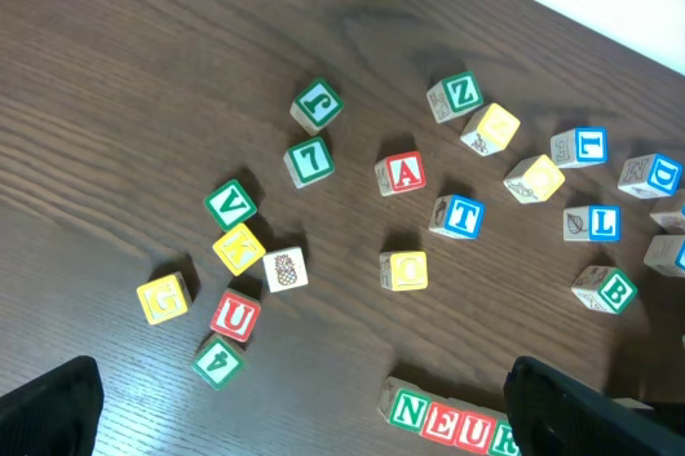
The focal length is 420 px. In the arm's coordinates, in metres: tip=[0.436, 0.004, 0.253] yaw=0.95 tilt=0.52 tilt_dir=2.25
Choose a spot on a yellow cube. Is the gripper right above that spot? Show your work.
Yellow cube: at (163, 292)
Spot straight below the gripper: (251, 287)
Error right in the picture ≈ -0.067 m
Error up in the picture ≈ -0.001 m
Picture right, in the arm's axes = (cos(yaw), sin(yaw)) = (cos(0.95), sin(0.95)) = (0.582, 0.813)
Picture up, in the arm's axes = (-sin(yaw), cos(yaw)) = (-0.813, 0.582)
Move = error right × picture right + error up × picture up = -0.067 × (0.582, 0.813) + (-0.001) × (-0.813, 0.582) = (-0.038, -0.055) m
Target = tip + move = (0.436, 0.004) + (-0.038, -0.055) = (0.398, -0.051) m
Distance to move = √((-0.038)² + (-0.055)²) = 0.067 m
Lined up (within 0.02 m)? 0.067 ≥ 0.02, so no
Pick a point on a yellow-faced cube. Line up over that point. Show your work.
Yellow-faced cube: at (238, 247)
Spot straight below the gripper: (251, 287)
Error right in the picture ≈ -0.011 m
Error up in the picture ≈ 0.033 m
Picture right, in the arm's axes = (cos(yaw), sin(yaw)) = (cos(0.95), sin(0.95)) = (0.582, 0.813)
Picture up, in the arm's axes = (-sin(yaw), cos(yaw)) = (-0.813, 0.582)
Move = error right × picture right + error up × picture up = -0.011 × (0.582, 0.813) + 0.033 × (-0.813, 0.582) = (-0.033, 0.010) m
Target = tip + move = (0.436, 0.004) + (-0.033, 0.010) = (0.403, 0.014) m
Distance to move = √((-0.033)² + 0.010²) = 0.034 m
Lined up to begin with (within 0.02 m)? 0.034 ≥ 0.02, so no
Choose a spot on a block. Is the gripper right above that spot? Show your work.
Block: at (652, 172)
Spot straight below the gripper: (251, 287)
Error right in the picture ≈ 0.349 m
Error up in the picture ≈ 0.102 m
Picture right, in the arm's axes = (cos(yaw), sin(yaw)) = (cos(0.95), sin(0.95)) = (0.582, 0.813)
Picture up, in the arm's axes = (-sin(yaw), cos(yaw)) = (-0.813, 0.582)
Move = error right × picture right + error up × picture up = 0.349 × (0.582, 0.813) + 0.102 × (-0.813, 0.582) = (0.120, 0.343) m
Target = tip + move = (0.436, 0.004) + (0.120, 0.343) = (0.556, 0.347) m
Distance to move = √(0.120² + 0.343²) = 0.363 m
Lined up (within 0.02 m)? 0.363 ≥ 0.02, so no
